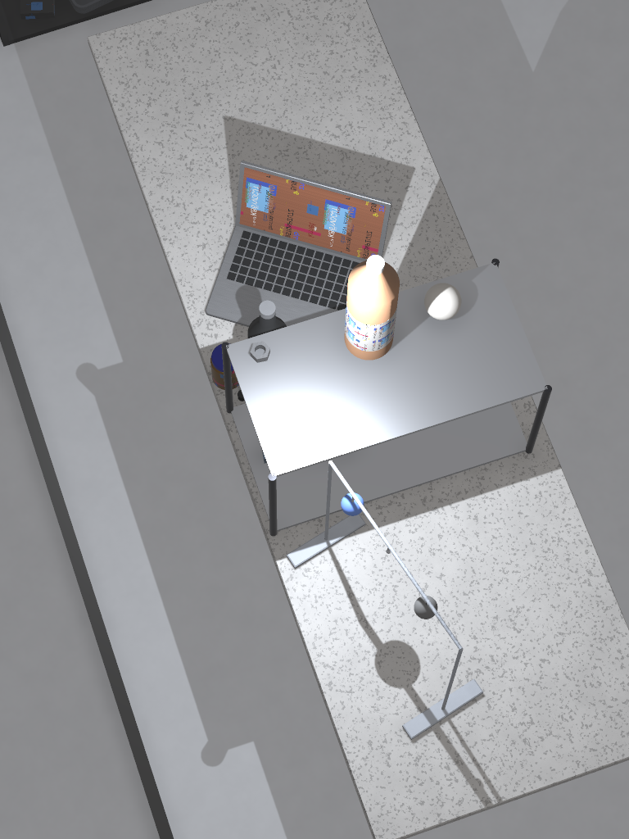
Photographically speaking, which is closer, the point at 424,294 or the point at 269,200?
the point at 424,294

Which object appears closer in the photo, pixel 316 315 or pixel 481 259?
pixel 316 315

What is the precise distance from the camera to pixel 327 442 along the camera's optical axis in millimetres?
3650

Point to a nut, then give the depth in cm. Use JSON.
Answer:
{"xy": [260, 346], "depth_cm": 370.3}

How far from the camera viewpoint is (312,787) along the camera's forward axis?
4.550 m

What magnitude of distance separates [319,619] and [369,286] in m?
0.720

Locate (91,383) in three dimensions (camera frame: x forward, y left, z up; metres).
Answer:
(4.891, 0.528, 0.086)

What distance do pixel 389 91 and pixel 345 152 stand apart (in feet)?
0.560

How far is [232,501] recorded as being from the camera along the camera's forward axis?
4.788 m

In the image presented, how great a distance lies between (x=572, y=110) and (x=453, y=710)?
1944 mm

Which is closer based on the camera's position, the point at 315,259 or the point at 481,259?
the point at 315,259

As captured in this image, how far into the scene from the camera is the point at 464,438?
3984 millimetres

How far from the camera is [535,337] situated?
4948mm

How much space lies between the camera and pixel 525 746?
3777 millimetres

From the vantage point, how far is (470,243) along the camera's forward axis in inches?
198.27

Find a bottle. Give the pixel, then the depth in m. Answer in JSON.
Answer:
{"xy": [371, 308], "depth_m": 3.499}

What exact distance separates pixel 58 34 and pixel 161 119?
111.1cm

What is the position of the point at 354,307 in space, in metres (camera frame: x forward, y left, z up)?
(3.529, -0.068, 0.191)

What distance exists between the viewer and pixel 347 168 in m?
4.203
